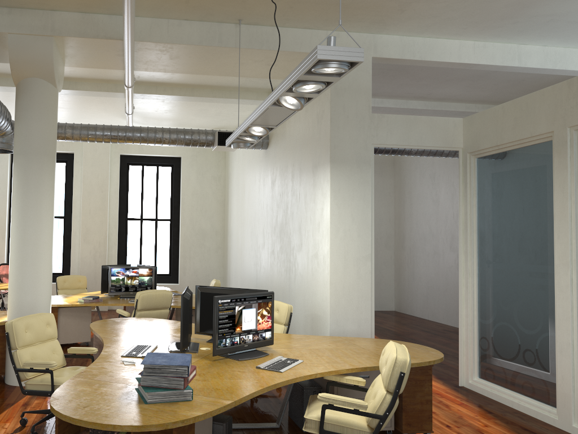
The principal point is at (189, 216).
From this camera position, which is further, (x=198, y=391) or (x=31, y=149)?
(x=31, y=149)

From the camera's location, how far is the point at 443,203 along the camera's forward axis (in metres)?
11.5

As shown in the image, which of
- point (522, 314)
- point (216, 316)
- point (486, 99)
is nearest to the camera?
point (216, 316)

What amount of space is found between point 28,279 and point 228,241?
7132 mm

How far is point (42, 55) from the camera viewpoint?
5.95m

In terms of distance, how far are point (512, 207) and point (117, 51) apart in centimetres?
503

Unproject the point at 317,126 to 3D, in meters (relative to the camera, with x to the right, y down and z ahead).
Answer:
(1.71, -1.20, 6.68)

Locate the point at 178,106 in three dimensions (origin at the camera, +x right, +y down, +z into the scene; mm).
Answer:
(-218, -2204, 10000)

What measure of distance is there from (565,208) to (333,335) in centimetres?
274

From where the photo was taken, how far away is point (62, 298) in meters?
8.51

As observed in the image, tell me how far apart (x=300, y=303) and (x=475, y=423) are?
2.63 metres

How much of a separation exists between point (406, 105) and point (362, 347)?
5911 millimetres

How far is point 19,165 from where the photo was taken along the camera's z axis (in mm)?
6091

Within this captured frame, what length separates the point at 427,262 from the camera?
39.5 feet

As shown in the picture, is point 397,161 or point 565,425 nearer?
point 565,425

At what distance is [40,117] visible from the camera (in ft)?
20.1

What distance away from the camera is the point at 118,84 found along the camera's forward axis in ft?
28.4

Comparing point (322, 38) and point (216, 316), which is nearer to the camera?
point (216, 316)

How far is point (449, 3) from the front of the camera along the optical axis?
218 inches

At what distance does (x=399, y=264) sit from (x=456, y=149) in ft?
24.5

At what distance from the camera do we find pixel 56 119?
20.8 ft

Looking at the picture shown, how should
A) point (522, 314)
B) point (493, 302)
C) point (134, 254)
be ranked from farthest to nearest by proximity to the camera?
point (134, 254) > point (493, 302) > point (522, 314)

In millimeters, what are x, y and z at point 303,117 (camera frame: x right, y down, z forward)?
(1656, -1436, 7213)
